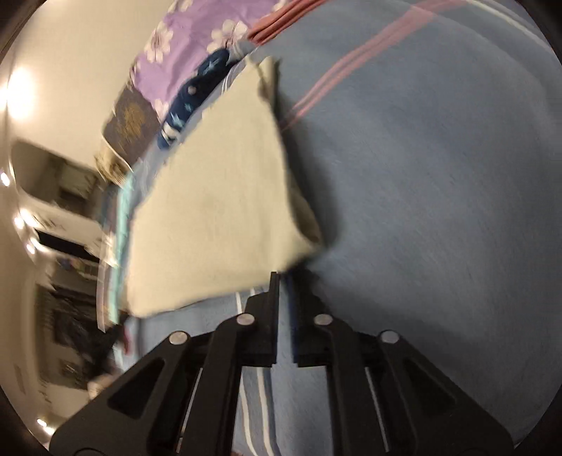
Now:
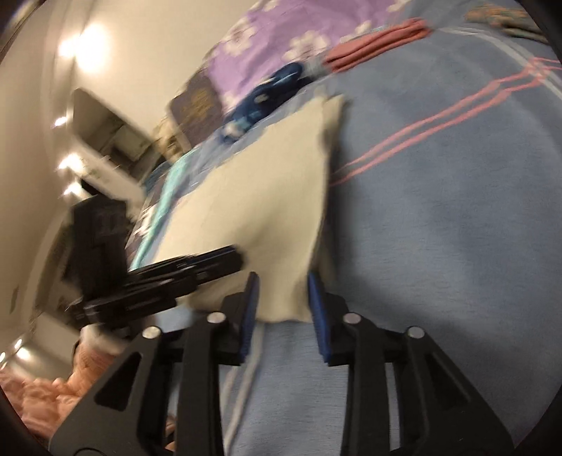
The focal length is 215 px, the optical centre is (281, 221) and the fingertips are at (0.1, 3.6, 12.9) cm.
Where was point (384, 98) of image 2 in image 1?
[312, 46]
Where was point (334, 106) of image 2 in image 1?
[266, 66]
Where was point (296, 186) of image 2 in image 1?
[246, 144]
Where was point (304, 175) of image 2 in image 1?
[251, 131]
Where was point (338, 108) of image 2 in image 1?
[270, 67]
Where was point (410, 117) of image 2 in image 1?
[342, 51]
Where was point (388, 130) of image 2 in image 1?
[323, 68]
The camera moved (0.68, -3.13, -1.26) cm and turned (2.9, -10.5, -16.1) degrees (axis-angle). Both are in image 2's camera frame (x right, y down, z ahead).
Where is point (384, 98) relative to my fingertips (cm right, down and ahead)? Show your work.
Same point in image 1: (312, 46)
Lens distortion: too large to triangulate
Depth ≈ 18.8 cm
Right of the camera ≈ 11.3 cm
Down from the camera ≈ -13.5 cm
From the fingertips = (right, down, depth) - fingertips = (11.3, -13.5, 18.8) - (0.1, 3.6, 12.9) = (11.2, -17.1, 5.9) cm
Between the fingers? no
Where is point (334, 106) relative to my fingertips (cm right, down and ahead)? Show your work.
Same point in image 1: (266, 66)
Lens distortion: too large to triangulate
Depth ≈ 23.8 cm
Right of the camera ≈ 6.7 cm
Down from the camera ≈ -14.5 cm
From the fingertips = (right, down, depth) - fingertips = (6.7, -14.5, 23.8) - (0.1, 3.6, 12.9) = (6.6, -18.1, 10.9) cm
Between the fingers? no
